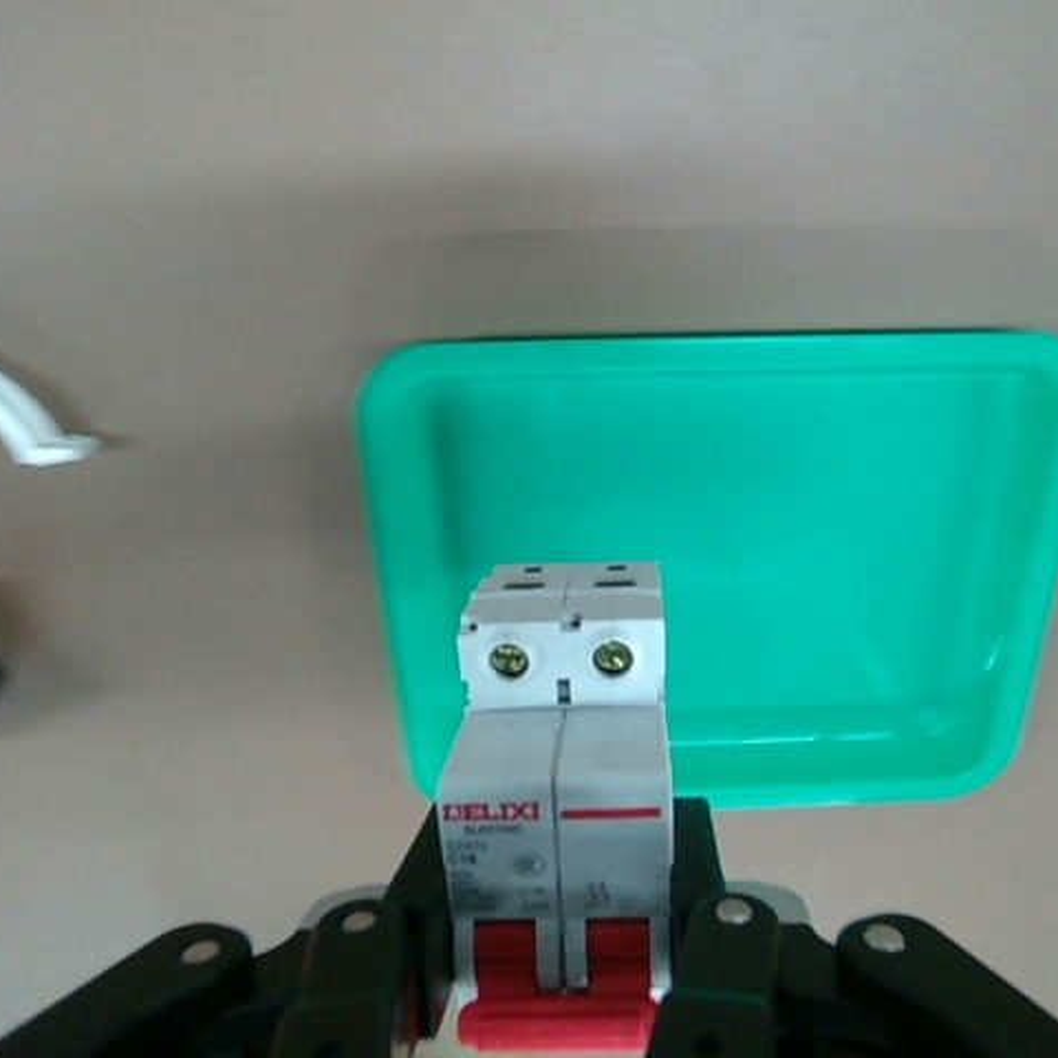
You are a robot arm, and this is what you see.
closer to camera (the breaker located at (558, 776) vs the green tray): the breaker
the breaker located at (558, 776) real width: 4 centimetres
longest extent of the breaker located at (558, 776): 8 centimetres
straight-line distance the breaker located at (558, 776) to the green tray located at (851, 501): 33 centimetres
